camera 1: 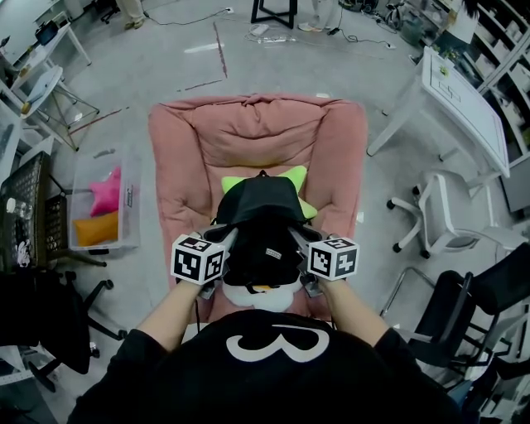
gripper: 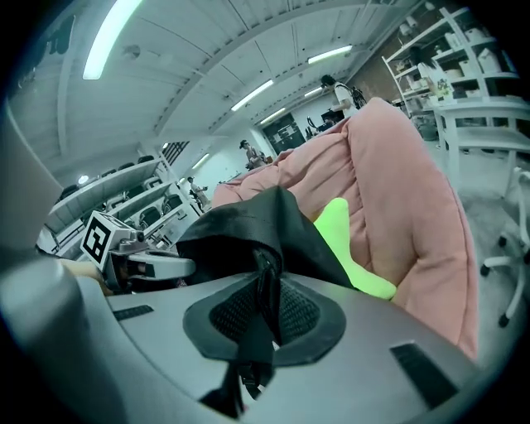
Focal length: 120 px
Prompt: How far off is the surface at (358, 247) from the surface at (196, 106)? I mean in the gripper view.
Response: roughly 364.6 cm

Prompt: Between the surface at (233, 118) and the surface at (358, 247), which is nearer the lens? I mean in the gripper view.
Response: the surface at (358, 247)

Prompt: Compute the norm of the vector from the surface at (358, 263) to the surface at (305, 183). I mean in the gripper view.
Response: roughly 23.5 cm

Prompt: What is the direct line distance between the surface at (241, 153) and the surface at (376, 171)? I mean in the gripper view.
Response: roughly 481.4 cm

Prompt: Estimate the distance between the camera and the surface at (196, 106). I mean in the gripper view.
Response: roughly 216.9 cm

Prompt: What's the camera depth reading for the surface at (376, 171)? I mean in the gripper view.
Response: roughly 18.9 cm

